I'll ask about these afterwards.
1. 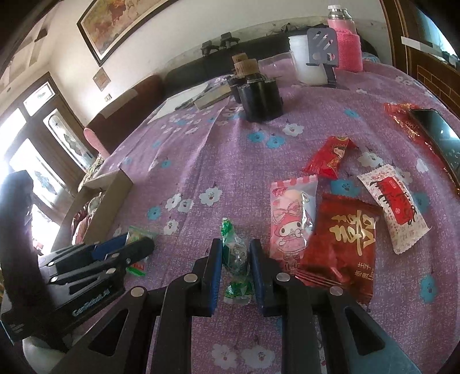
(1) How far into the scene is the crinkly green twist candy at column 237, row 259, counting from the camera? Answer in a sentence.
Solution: The estimated depth of the crinkly green twist candy at column 237, row 259 from the camera is 10.3 cm.
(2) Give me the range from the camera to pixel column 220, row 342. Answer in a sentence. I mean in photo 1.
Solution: Pixel column 220, row 342 lies at roughly 9.3 cm from the camera.
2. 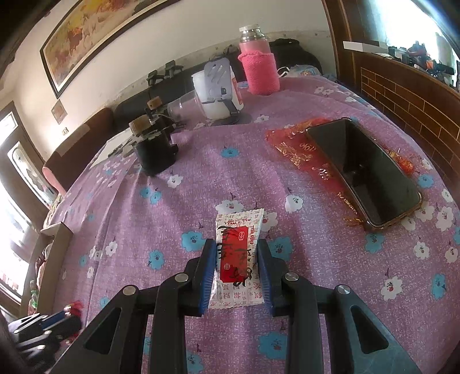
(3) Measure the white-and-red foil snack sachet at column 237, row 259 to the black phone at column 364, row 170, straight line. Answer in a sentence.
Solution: From the white-and-red foil snack sachet at column 237, row 259 to the black phone at column 364, row 170 it is 14.9 cm.
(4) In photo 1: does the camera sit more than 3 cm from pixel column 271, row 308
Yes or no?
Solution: Yes
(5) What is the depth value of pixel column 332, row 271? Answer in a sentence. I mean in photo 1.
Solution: Relative to the camera, pixel column 332, row 271 sits at a depth of 8.3 cm.
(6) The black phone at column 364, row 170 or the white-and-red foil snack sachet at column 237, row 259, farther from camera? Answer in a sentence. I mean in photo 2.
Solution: Looking at the black phone at column 364, row 170 and the white-and-red foil snack sachet at column 237, row 259, the one further back is the black phone.
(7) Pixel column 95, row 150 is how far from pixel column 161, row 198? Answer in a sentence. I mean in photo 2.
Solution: Between pixel column 161, row 198 and pixel column 95, row 150, the distance is 161.1 cm.
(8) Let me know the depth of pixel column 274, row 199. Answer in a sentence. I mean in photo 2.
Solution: The distance between the camera and pixel column 274, row 199 comes out to 16.2 cm.
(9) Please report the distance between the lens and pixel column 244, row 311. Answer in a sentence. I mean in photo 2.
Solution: In camera coordinates, pixel column 244, row 311 has a depth of 10.8 cm.
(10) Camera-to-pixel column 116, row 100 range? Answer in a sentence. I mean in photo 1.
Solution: The estimated depth of pixel column 116, row 100 from the camera is 110.0 cm.
